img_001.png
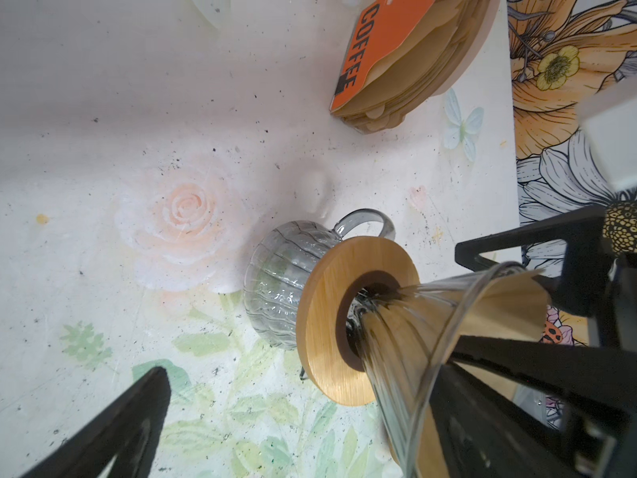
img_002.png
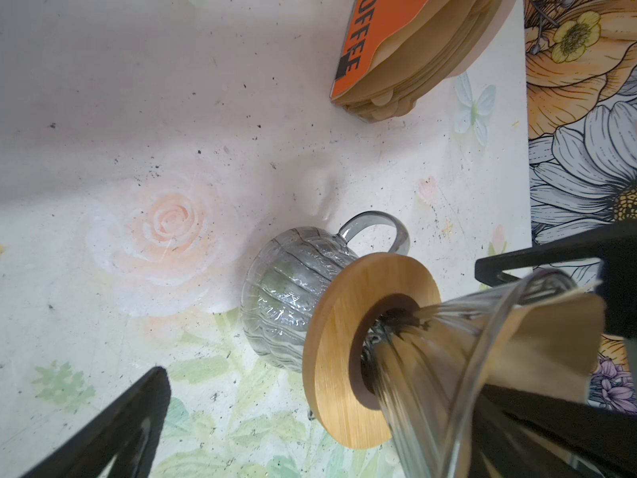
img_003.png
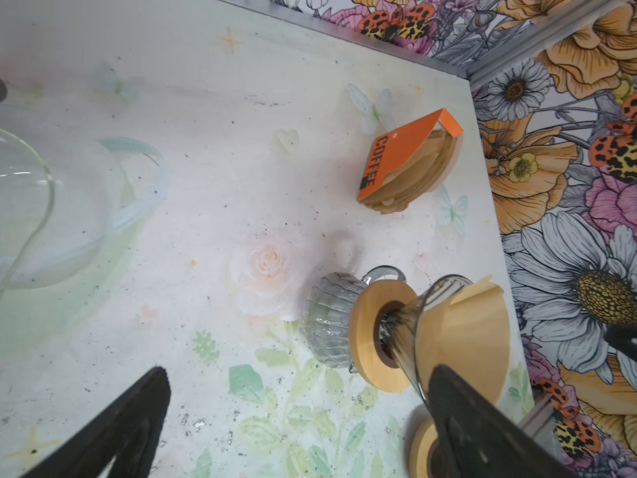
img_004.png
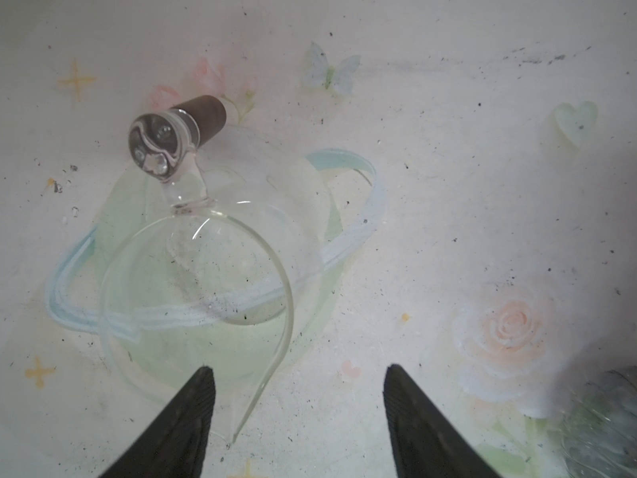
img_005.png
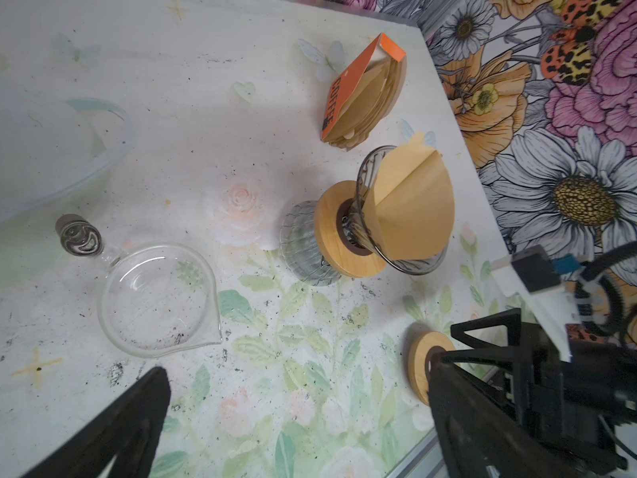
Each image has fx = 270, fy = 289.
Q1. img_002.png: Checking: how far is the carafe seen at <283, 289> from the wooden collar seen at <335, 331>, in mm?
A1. Best guess: 58 mm.

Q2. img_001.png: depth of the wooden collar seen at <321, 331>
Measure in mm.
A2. The depth is 154 mm.

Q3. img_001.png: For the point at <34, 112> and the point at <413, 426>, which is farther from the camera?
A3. The point at <34, 112> lies farther out.

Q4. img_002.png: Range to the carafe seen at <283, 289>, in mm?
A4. It's 178 mm away.

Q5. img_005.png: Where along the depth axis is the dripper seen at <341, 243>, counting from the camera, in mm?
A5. 276 mm.

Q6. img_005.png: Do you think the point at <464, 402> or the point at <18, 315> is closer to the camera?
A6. The closer one is the point at <464, 402>.

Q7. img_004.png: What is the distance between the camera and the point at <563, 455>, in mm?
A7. Maybe 240 mm.

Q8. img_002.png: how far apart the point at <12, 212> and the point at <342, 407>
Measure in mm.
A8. 202 mm or so.

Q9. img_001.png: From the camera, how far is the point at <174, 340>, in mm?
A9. 210 mm, roughly.

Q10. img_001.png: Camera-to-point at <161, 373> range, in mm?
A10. 90 mm.

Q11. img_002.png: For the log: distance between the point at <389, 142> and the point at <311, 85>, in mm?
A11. ~106 mm

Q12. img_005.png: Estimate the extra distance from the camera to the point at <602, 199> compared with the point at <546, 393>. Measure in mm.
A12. Estimated 307 mm.

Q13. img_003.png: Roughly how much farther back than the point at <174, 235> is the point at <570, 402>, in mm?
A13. Just about 368 mm.

